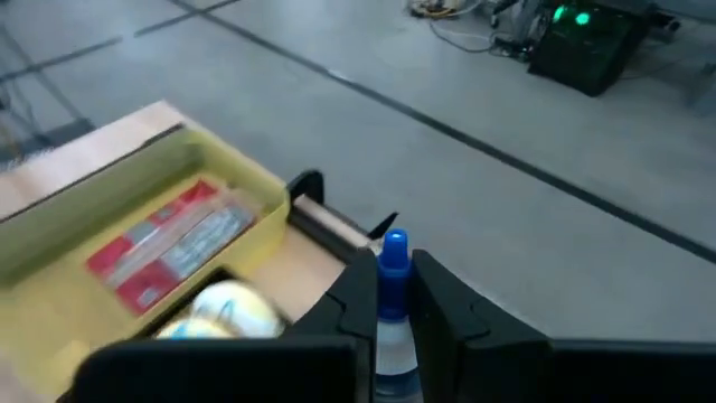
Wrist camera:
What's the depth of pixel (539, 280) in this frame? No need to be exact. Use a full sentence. From where the picture was taken, pixel (539, 280) is about 4 ft away.
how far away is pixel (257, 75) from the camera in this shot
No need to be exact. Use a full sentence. The z-distance from the camera to pixel (257, 75) is 7 ft.
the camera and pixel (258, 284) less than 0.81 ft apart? no
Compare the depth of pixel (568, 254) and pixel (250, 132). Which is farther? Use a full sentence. Of the pair pixel (568, 254) and pixel (250, 132), the one farther out is pixel (250, 132).
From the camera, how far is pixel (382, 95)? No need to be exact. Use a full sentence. The camera is separated from pixel (382, 95) by 7 ft.
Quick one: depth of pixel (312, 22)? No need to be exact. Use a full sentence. Pixel (312, 22) appears at a camera distance of 9 ft.
